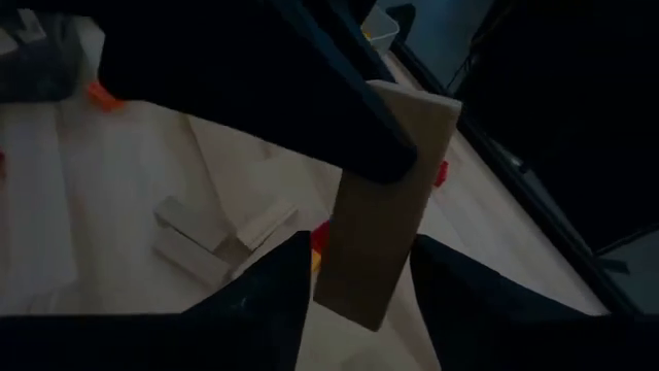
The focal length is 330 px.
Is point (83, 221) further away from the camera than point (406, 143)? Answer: yes
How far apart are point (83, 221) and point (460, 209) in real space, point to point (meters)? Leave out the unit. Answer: 0.433
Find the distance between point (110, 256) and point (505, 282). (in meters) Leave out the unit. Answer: 0.348
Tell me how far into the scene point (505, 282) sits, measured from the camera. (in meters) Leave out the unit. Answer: 0.071
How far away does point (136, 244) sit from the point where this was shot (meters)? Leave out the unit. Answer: 0.325
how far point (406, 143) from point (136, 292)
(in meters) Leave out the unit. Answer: 0.312
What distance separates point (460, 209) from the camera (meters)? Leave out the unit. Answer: 0.446
